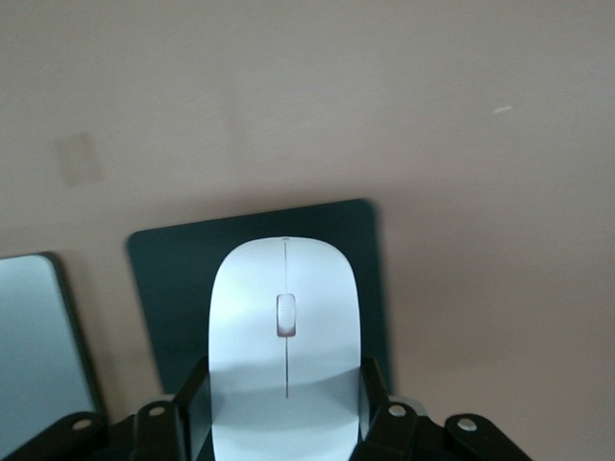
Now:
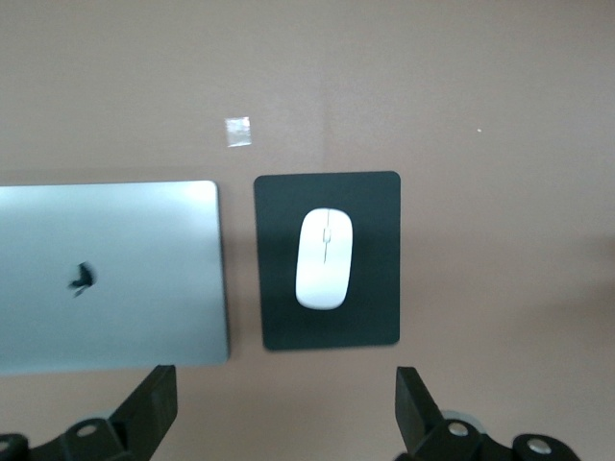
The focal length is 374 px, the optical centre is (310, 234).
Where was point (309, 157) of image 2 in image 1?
[214, 191]
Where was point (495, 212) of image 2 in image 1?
[539, 242]
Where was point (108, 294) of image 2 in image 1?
out of view
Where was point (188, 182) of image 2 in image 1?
[6, 261]
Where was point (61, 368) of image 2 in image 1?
out of view
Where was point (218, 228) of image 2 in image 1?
[75, 328]
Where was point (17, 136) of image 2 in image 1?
out of view
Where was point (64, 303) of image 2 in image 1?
out of view
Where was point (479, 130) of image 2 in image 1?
[502, 107]
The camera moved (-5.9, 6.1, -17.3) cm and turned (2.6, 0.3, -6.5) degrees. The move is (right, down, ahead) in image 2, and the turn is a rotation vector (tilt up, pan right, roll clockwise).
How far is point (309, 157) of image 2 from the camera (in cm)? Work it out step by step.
In image 1: (214, 191)
Lens distortion: small
Without the rotation = (214, 191) rotated by (-2.6, -0.3, 6.5) degrees = (217, 197)
Shift in x = 217 - 309 = -92 px
Pixels from centre = 217 - 310 = -93 px
Depth = (focal length * move right - pixels from centre * move ahead) / shift = (374 * (-5.9) - (-93) * (-17.3)) / (-92) = (-2206.6 - 1608.9) / (-92) = -3815.5 / (-92) = 41.5 cm
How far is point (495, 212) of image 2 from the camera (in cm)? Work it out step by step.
In image 1: (539, 242)
Lens distortion: small
Without the rotation = (539, 242) rotated by (-2.6, -0.3, 6.5) degrees = (534, 285)
Shift in y = 285 - 212 = 73 px
Pixels from centre = 285 - 234 = 51 px
Depth = (focal length * move down - pixels from centre * move ahead) / shift = (374 * 6.1 - 51 * (-17.3)) / 73 = (2281.4 - (-882.3)) / 73 = 3163.7 / 73 = 43.3 cm
